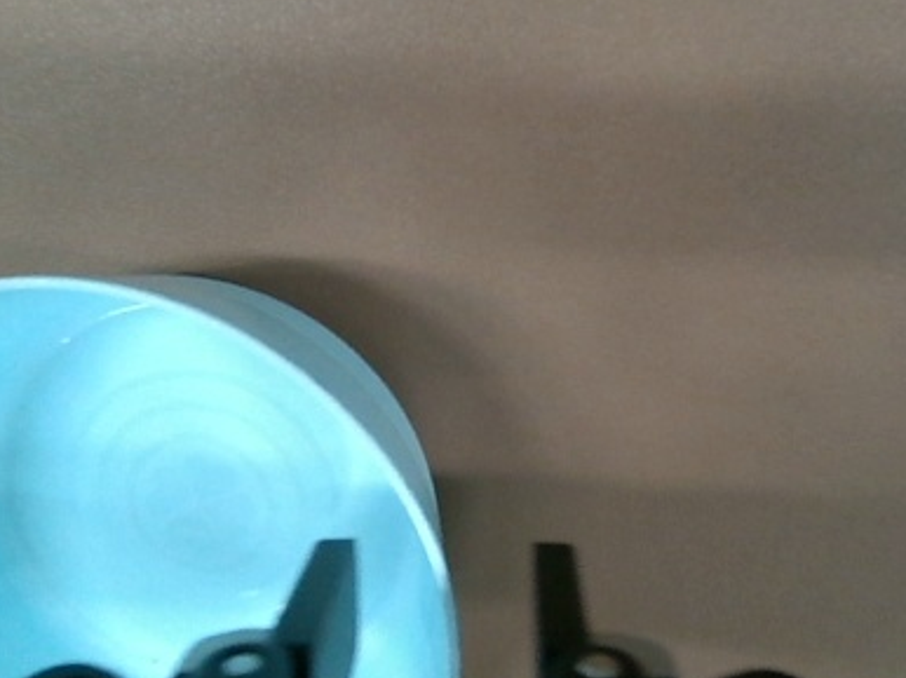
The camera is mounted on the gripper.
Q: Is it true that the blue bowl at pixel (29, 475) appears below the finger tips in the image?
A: no
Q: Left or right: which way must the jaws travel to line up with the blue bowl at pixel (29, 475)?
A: left
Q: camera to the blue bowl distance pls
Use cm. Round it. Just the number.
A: 18
